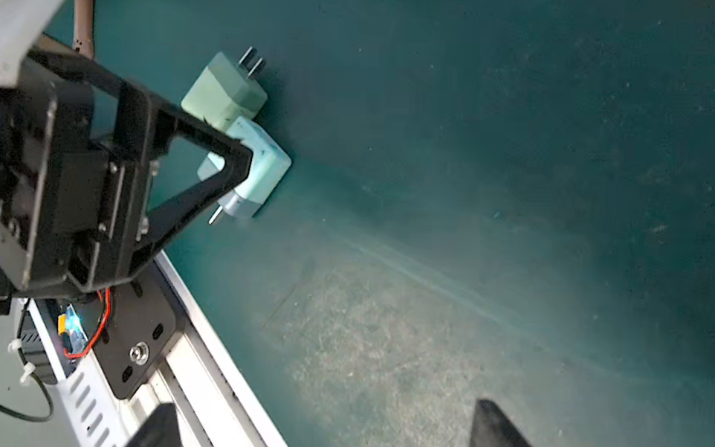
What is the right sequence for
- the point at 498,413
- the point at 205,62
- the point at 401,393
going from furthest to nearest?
the point at 205,62 > the point at 401,393 > the point at 498,413

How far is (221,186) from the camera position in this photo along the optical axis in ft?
0.706

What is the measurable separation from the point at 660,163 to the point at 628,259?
0.043 metres

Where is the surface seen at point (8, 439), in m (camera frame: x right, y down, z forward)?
(-0.267, 0.151, 0.378)

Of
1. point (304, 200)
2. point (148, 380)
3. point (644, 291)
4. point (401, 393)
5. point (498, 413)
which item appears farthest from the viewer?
point (148, 380)

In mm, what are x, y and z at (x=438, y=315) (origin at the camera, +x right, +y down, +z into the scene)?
(39, 41, 266)

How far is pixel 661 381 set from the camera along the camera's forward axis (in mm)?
227

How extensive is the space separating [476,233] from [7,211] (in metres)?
0.206

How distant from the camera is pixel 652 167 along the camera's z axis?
0.237m

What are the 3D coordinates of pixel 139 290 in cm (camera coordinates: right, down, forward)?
(-15.1, 4.1, 33.9)

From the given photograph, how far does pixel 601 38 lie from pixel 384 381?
194 mm

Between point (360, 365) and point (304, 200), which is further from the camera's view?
point (304, 200)

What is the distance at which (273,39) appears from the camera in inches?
13.06

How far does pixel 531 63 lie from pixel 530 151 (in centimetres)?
4.4

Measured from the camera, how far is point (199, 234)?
33.4 centimetres

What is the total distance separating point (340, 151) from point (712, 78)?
0.597 feet

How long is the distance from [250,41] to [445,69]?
0.473 ft

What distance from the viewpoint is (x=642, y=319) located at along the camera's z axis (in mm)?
232

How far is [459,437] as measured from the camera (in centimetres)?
25.5

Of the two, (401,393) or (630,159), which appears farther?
(401,393)

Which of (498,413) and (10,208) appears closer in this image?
(498,413)

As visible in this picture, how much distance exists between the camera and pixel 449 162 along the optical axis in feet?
0.896

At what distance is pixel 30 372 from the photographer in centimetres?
37.4
